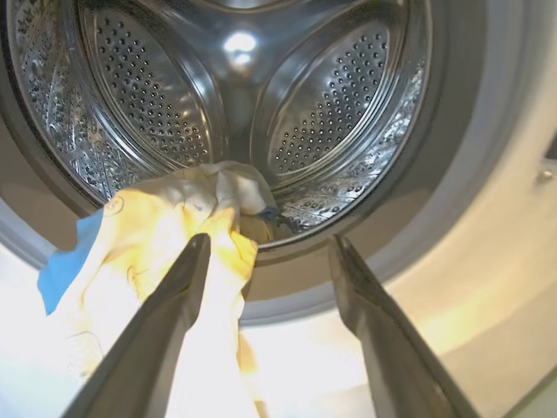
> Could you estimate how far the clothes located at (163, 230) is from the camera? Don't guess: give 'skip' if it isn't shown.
The clothes located at (163, 230) has a depth from the camera of 26.6 cm.
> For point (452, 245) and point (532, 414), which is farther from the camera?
From the camera's viewpoint, the farther of point (452, 245) and point (532, 414) is point (532, 414).
